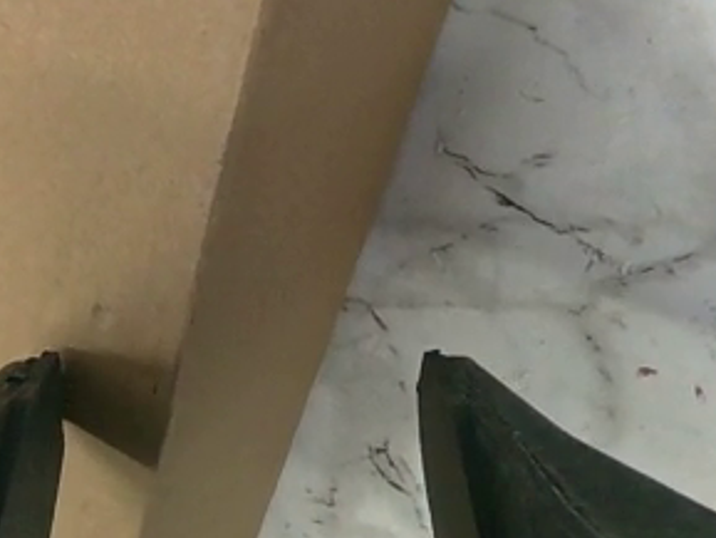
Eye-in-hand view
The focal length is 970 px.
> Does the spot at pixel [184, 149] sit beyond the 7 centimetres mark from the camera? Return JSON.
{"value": true}
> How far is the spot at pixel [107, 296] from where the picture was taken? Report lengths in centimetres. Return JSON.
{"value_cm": 14}
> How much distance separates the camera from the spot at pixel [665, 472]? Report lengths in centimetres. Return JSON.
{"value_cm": 18}
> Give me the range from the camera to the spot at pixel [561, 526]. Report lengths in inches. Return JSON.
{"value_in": 4}
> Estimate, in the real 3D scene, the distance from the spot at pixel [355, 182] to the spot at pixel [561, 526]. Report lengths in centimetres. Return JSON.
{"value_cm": 9}
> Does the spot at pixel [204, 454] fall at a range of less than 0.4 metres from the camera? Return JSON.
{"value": true}
